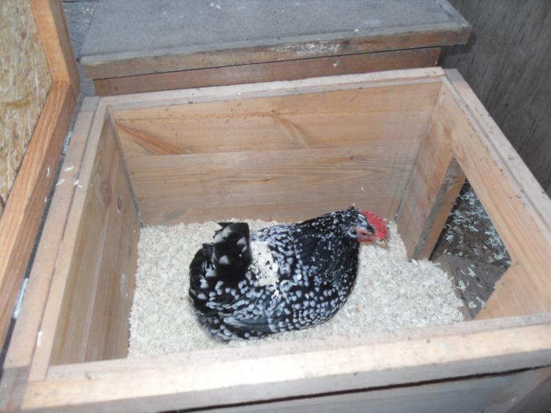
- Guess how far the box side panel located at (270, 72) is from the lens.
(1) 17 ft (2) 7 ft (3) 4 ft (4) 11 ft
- 3
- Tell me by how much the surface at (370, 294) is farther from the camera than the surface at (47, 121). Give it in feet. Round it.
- 1 ft
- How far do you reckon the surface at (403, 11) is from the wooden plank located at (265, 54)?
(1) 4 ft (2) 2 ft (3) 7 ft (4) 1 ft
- 4
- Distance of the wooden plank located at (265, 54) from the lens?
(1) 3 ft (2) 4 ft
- 2
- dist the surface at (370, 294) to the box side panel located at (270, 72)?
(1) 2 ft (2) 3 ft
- 1
